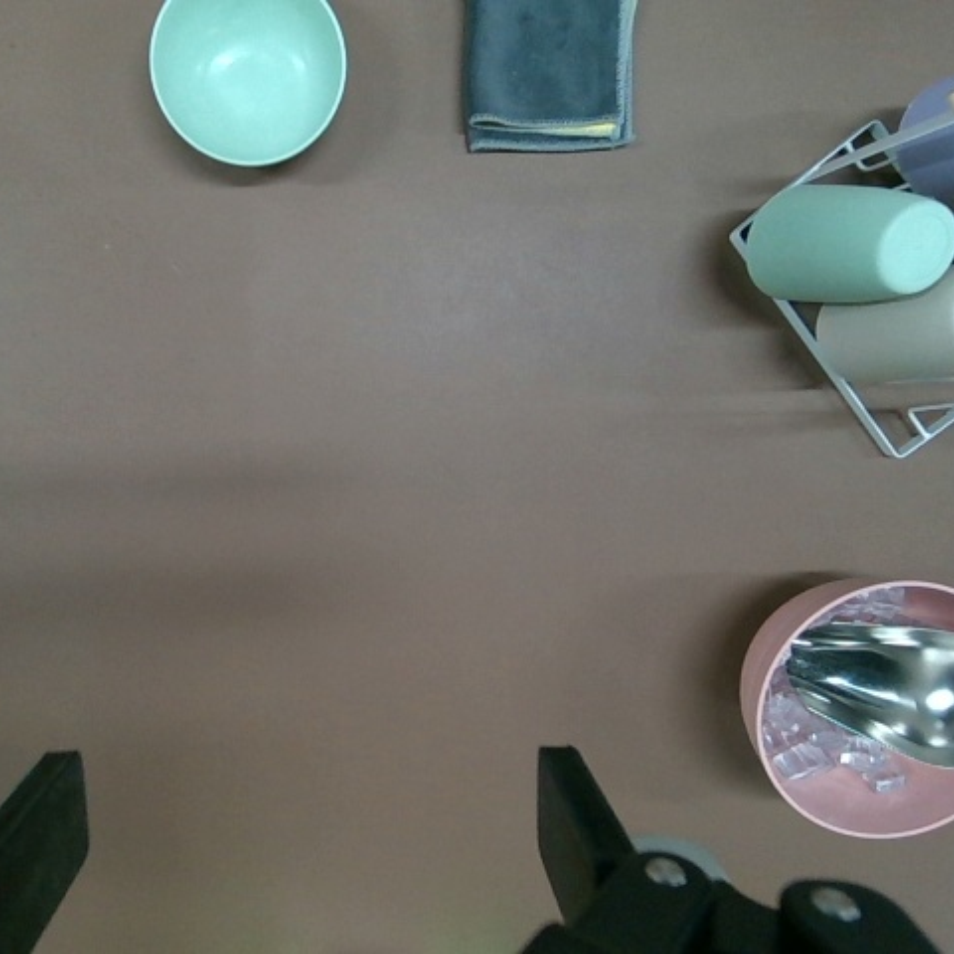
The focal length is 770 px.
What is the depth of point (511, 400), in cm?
60.7
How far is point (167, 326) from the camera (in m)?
0.60
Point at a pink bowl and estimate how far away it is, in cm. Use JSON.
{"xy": [937, 795], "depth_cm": 57.8}
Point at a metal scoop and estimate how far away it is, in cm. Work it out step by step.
Position in the image: (913, 686)
Opposite edges: (888, 746), (895, 627)
Apparent size = sqrt((895 - 888)**2 + (746 - 627)**2) = 119 px
Physical size ~ 9.3 cm
Distance from the camera = focal length * physical size / apparent size = 770 * 9.3 / 119 = 60.2 cm
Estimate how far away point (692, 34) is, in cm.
56.5
